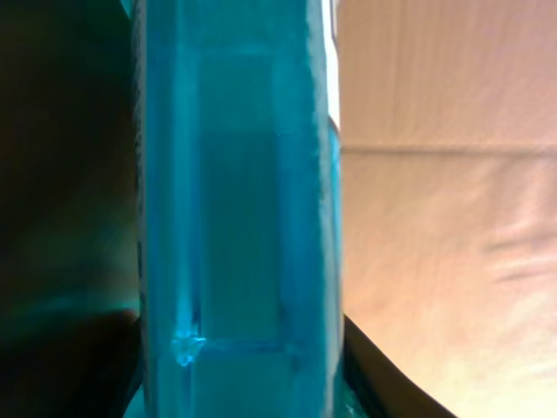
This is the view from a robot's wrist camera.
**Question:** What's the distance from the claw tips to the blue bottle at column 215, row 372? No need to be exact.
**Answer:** The distance from the fingertips to the blue bottle at column 215, row 372 is 3cm.

